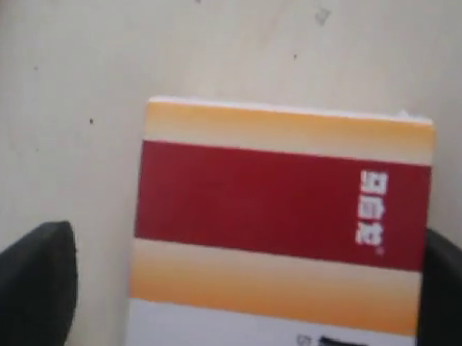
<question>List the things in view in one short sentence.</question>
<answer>A red, orange and white box with white characters, a pale speckled surface and two dark gripper fingers are in view.</answer>
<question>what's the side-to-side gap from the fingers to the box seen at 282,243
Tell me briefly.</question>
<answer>Just about 0.7 centimeters right.</answer>
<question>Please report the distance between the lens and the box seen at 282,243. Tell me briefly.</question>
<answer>The depth is 9.5 centimeters.</answer>
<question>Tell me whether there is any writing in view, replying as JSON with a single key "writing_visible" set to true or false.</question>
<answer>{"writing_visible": true}</answer>
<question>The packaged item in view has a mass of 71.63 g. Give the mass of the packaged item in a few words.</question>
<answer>71.63 g</answer>
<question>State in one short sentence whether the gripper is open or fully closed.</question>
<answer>The gripper is open, with its dark fingers apart.</answer>
